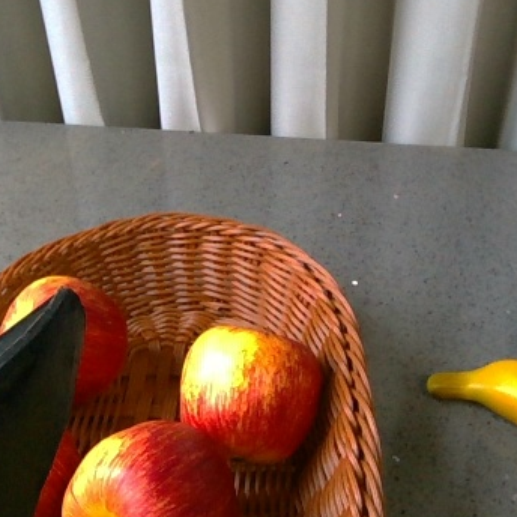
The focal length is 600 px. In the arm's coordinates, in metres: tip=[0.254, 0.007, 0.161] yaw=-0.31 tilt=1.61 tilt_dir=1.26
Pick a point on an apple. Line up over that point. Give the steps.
Apple: pixel (155, 480)
Spot straight below the gripper: below the picture
Offset right in the picture: about -0.050 m
Offset up in the picture: about 0.075 m
Picture right, in the arm's axes = (cos(yaw), sin(yaw)) = (cos(-0.31), sin(-0.31)) = (0.952, -0.305)
Picture up, in the arm's axes = (-sin(yaw), cos(yaw)) = (0.305, 0.952)
Move = offset right * picture right + offset up * picture up = -0.050 * (0.952, -0.305) + 0.075 * (0.305, 0.952) = (-0.025, 0.087) m
New position = tip + move = (0.254, 0.007) + (-0.025, 0.087) = (0.229, 0.094) m
Distance to move = sqrt((-0.025)^2 + 0.087^2) = 0.091 m
Lined up before moving (within 0.02 m)? 0.091 >= 0.02, so no
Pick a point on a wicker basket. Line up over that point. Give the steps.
Wicker basket: pixel (185, 272)
Spot straight below the gripper: below the picture
Offset right in the picture: about -0.062 m
Offset up in the picture: about 0.270 m
Picture right, in the arm's axes = (cos(yaw), sin(yaw)) = (cos(-0.31), sin(-0.31)) = (0.952, -0.305)
Picture up, in the arm's axes = (-sin(yaw), cos(yaw)) = (0.305, 0.952)
Move = offset right * picture right + offset up * picture up = -0.062 * (0.952, -0.305) + 0.270 * (0.305, 0.952) = (0.023, 0.276) m
New position = tip + move = (0.254, 0.007) + (0.023, 0.276) = (0.277, 0.283) m
Distance to move = sqrt(0.023^2 + 0.276^2) = 0.277 m
Lined up before moving (within 0.02 m)? 0.277 >= 0.02, so no
